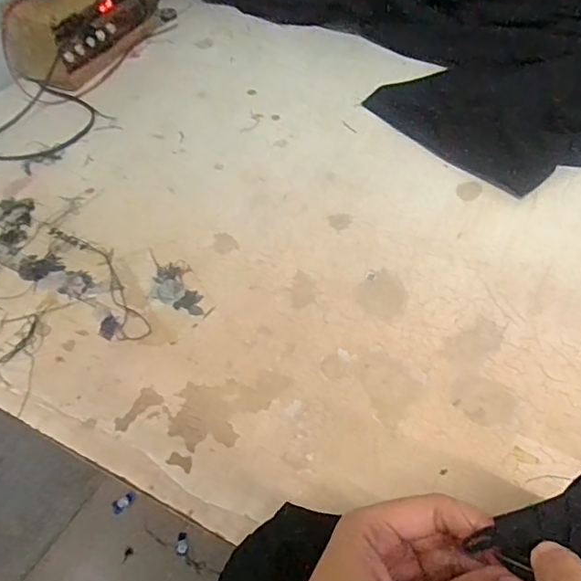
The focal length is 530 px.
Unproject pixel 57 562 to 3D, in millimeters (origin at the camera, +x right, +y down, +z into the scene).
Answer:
(-459, 538, 1039)

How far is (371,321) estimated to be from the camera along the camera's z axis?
416 millimetres

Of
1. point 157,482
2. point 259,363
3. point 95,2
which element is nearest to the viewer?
point 157,482

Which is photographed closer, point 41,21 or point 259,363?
point 259,363

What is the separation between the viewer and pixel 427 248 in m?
0.458

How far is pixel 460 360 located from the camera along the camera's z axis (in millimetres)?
387

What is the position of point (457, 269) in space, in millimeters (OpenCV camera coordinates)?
(142, -17, 441)

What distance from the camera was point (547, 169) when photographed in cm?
50.1

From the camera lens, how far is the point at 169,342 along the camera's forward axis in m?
0.419

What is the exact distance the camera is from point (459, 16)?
24.53 inches

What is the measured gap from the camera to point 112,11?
2.200ft

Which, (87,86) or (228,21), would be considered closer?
(87,86)

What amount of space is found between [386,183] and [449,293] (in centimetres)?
14.4

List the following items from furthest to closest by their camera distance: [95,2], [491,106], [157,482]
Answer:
[95,2] > [491,106] > [157,482]

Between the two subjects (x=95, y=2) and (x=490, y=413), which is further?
(x=95, y=2)

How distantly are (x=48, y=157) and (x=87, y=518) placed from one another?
788 millimetres

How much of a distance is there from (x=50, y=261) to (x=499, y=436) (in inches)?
15.57

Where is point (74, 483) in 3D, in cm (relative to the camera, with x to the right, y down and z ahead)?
(-40.8, 36.8, 100.6)

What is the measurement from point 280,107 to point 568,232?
0.336 m

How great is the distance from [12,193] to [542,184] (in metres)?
0.511

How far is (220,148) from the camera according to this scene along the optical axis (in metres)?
0.570

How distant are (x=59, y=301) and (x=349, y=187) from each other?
0.915 feet

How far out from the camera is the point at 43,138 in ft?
1.899
